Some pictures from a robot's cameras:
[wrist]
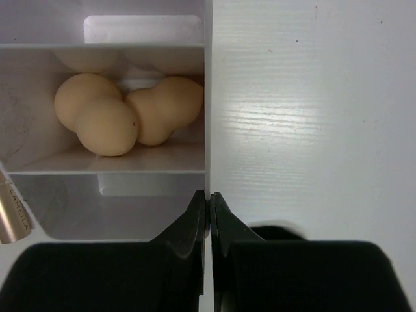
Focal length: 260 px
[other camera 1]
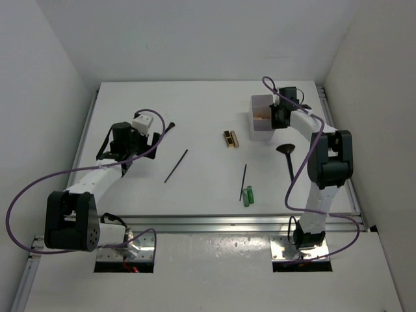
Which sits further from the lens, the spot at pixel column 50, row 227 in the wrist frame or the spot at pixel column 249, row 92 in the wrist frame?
The spot at pixel column 249, row 92 in the wrist frame lies farther out.
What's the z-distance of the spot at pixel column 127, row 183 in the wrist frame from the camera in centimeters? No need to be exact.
I'd estimate 21 cm.
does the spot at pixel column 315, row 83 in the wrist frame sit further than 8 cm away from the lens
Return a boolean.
True
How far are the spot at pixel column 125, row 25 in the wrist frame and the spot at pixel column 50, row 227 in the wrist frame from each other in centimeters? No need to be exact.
The distance is about 14 cm.
